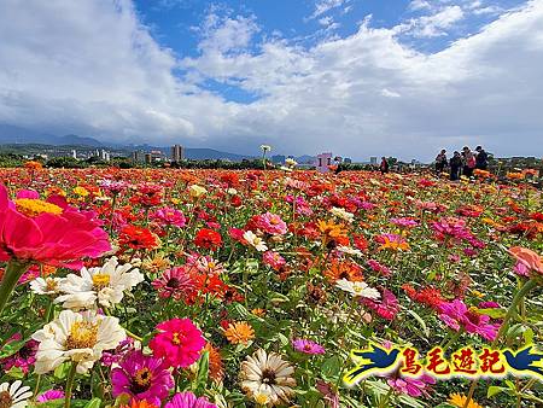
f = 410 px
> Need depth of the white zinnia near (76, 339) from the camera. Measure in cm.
31.2cm
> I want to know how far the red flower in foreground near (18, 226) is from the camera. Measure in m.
0.244m
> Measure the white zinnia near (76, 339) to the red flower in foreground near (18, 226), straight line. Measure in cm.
11.2cm
